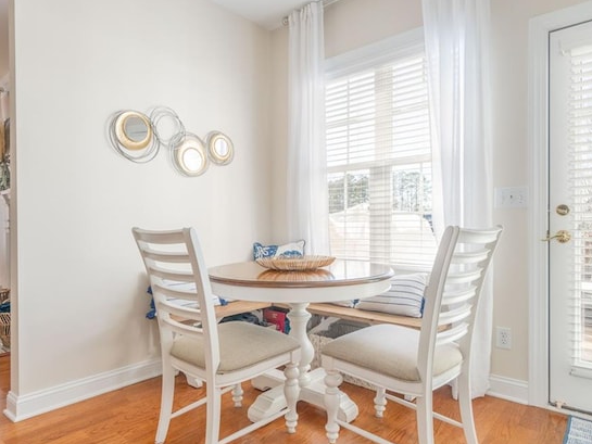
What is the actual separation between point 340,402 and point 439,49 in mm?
2061

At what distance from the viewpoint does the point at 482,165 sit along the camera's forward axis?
7.13 feet

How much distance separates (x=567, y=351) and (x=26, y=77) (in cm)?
321

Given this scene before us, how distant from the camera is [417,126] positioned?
8.55ft

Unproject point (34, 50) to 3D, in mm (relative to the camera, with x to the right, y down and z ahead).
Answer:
(-1416, -928, 2066)

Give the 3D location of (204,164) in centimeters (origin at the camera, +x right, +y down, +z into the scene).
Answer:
(-69, -44, 292)

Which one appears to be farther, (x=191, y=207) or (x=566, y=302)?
(x=191, y=207)

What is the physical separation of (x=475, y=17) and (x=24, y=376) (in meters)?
3.15

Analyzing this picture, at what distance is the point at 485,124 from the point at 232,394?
6.77 ft

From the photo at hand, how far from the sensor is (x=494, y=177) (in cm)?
224

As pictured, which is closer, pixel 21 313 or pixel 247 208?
pixel 21 313

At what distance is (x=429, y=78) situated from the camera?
92.8 inches

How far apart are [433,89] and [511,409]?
185 cm

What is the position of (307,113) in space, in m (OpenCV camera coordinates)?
(0.09, -0.86, 3.04)

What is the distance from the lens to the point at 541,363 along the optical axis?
6.89 ft

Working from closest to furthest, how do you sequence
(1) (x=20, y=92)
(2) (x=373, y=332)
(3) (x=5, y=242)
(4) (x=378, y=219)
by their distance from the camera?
(2) (x=373, y=332) < (1) (x=20, y=92) < (4) (x=378, y=219) < (3) (x=5, y=242)

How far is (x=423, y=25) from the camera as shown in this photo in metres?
2.50

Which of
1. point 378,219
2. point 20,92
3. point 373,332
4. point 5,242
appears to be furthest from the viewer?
point 5,242

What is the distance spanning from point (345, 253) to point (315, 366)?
0.88 m

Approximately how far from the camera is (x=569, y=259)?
2038 mm

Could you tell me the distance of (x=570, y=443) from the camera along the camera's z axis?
5.76ft

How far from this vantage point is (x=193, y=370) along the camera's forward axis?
1.57 metres

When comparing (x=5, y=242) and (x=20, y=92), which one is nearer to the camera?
(x=20, y=92)
